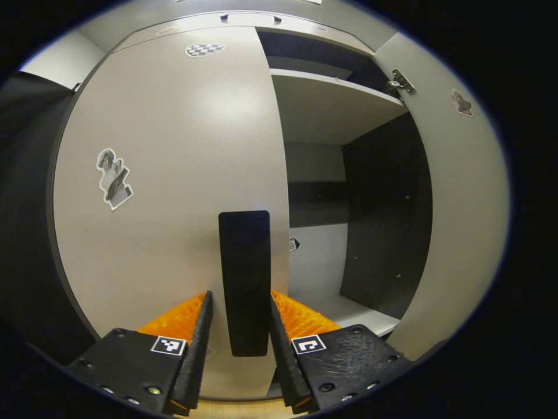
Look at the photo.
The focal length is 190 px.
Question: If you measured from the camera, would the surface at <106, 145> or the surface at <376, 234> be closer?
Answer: Between the surface at <106, 145> and the surface at <376, 234>, the lens is nearest to the surface at <106, 145>.

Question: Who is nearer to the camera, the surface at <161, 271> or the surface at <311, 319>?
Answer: The surface at <161, 271> and the surface at <311, 319> differ in depth, and the closer of them is the surface at <311, 319>.

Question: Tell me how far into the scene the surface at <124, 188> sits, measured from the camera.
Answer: As far as I can tell, the surface at <124, 188> is 11.3 cm from the camera.

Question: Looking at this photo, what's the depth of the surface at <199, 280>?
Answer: The z-distance from the camera to the surface at <199, 280> is 12.9 cm.

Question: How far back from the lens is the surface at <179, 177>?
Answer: From the viewpoint of this photo, the surface at <179, 177> is 12.6 cm away.

